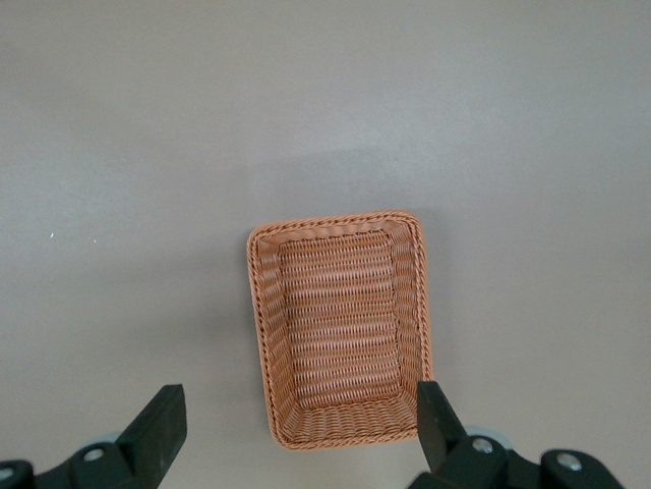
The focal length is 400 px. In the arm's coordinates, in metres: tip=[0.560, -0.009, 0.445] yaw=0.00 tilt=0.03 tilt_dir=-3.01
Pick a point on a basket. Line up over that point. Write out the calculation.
Basket: at (340, 287)
Going straight down, the gripper lands at: (325, 251)
Offset right in the picture ≈ 0.022 m
Offset up in the picture ≈ -0.056 m
Picture right, in the arm's axes = (cos(yaw), sin(yaw)) = (cos(0.00), sin(0.00)) = (1.000, 0.000)
Picture up, in the arm's axes = (-sin(yaw), cos(yaw)) = (0.000, 1.000)
Move = offset right × picture right + offset up × picture up = 0.022 × (1.000, 0.000) + (-0.056) × (0.000, 1.000) = (0.022, -0.056) m
Target = tip + move = (0.560, -0.009) + (0.022, -0.056) = (0.582, -0.065) m
Length of the move = √(0.022² + (-0.056)²) = 0.060 m
Lined up before the move (within 0.02 m)? 0.060 ≥ 0.02, so no
